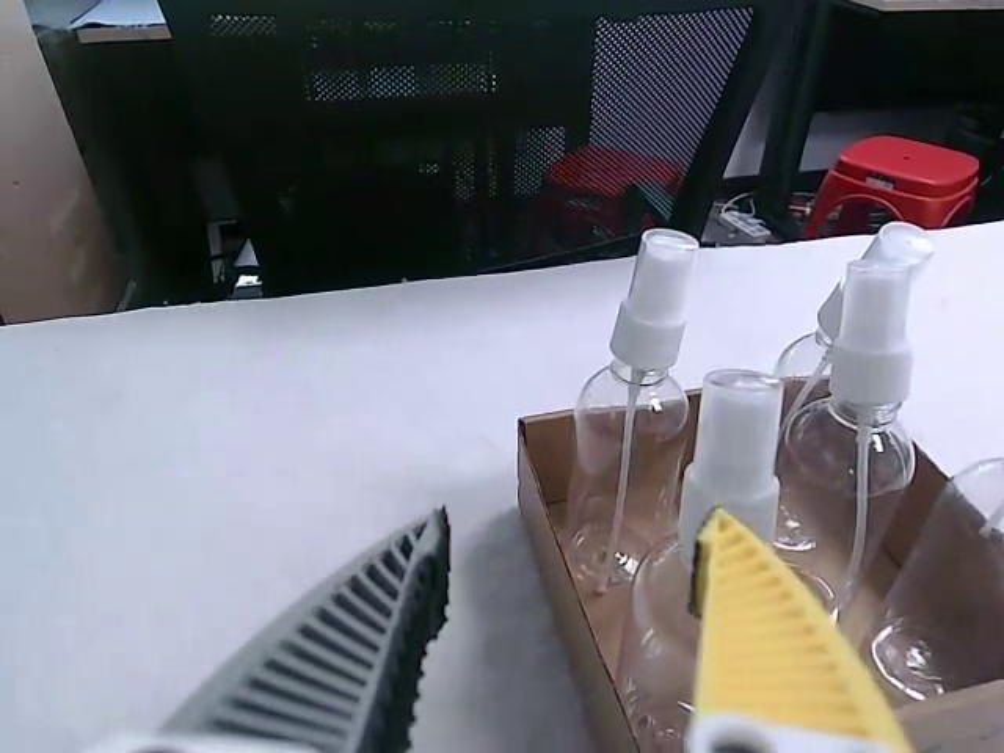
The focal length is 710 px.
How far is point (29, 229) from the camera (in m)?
1.32
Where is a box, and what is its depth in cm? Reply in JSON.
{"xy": [963, 720], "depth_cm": 22.3}
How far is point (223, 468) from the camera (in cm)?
36.5
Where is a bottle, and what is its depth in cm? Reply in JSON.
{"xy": [632, 407], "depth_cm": 25.7}
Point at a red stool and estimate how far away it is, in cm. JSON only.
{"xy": [921, 181], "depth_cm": 159.6}
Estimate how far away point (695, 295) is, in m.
0.50
